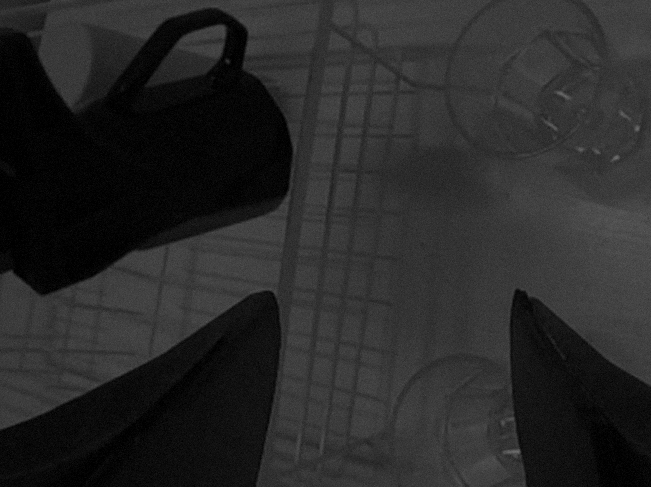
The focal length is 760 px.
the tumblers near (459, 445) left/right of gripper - right
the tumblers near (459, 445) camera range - 45 cm
